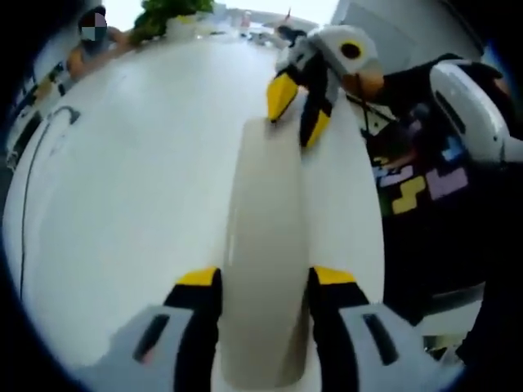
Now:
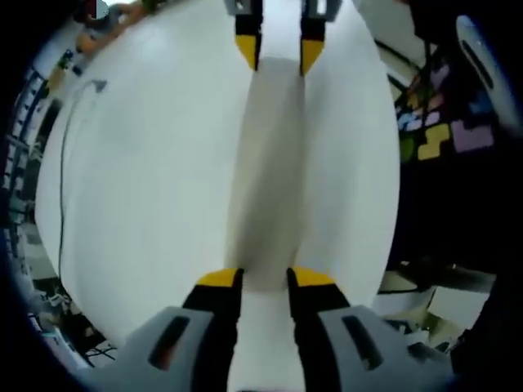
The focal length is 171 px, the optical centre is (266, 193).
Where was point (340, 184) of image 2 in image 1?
[326, 255]
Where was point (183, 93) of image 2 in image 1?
[151, 147]
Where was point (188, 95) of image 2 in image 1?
[156, 150]
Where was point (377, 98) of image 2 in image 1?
[353, 155]
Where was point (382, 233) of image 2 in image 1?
[373, 292]
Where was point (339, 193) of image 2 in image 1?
[327, 264]
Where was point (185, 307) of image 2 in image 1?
on the gripper
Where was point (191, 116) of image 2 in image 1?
[158, 177]
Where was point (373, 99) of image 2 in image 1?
[350, 157]
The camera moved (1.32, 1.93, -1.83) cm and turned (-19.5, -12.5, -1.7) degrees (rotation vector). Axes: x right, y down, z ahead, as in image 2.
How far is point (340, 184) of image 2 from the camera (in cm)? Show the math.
In image 1: (326, 255)
Lens distortion: too large to triangulate
Depth by eye ≈ 15.8 cm
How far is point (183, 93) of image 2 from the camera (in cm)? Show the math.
In image 1: (151, 147)
Lens distortion: too large to triangulate
Depth by eye ≈ 18.0 cm
